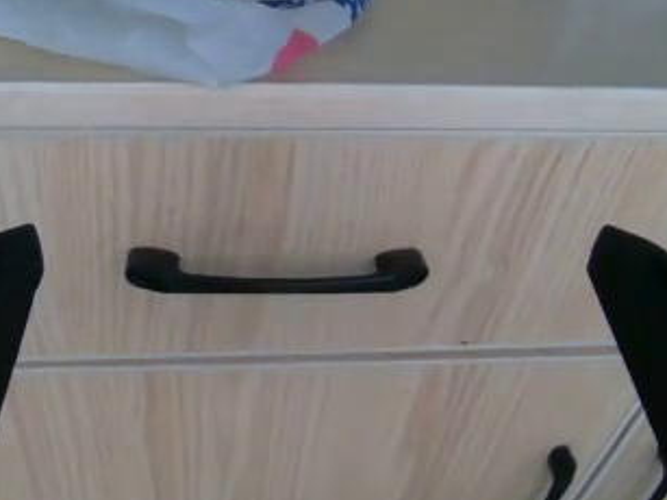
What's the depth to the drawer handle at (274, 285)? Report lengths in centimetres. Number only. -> 28.6
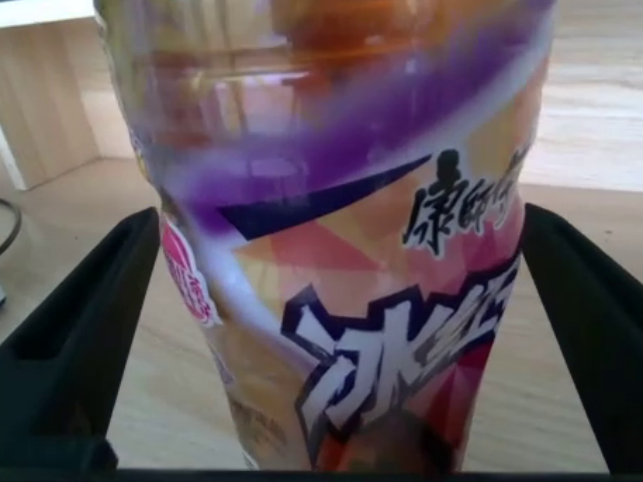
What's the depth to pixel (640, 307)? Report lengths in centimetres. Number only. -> 8.6
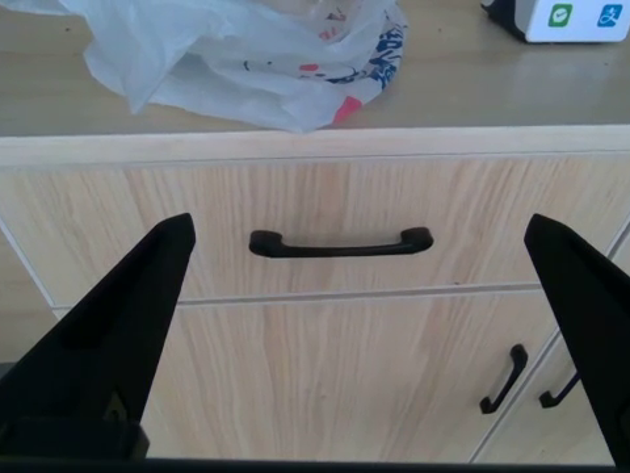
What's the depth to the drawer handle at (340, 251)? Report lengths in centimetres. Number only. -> 28.6
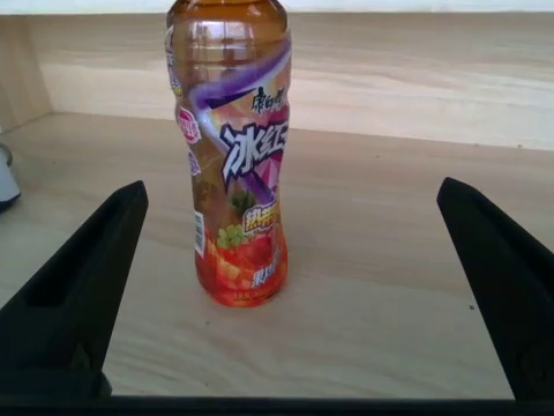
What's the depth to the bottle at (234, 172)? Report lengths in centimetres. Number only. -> 19.9
